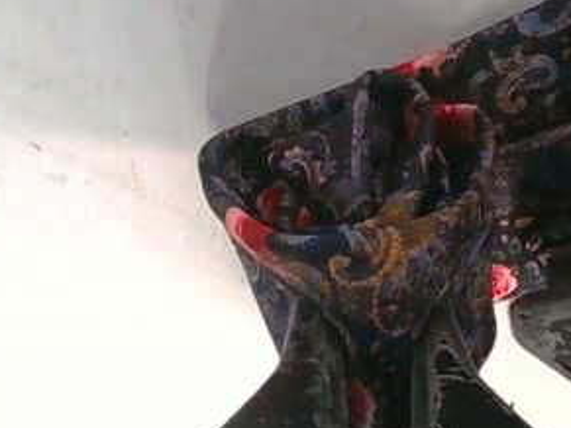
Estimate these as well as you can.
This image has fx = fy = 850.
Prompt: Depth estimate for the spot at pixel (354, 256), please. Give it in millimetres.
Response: Around 117mm

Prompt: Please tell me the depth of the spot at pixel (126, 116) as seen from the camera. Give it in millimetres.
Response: Around 171mm

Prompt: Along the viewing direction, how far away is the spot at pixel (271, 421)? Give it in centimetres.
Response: Around 9.2cm

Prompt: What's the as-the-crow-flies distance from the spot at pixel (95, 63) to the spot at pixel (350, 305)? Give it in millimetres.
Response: Around 78mm

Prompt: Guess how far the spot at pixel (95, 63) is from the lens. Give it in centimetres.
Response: Around 16.6cm

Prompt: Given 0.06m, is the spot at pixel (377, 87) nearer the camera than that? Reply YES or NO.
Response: NO

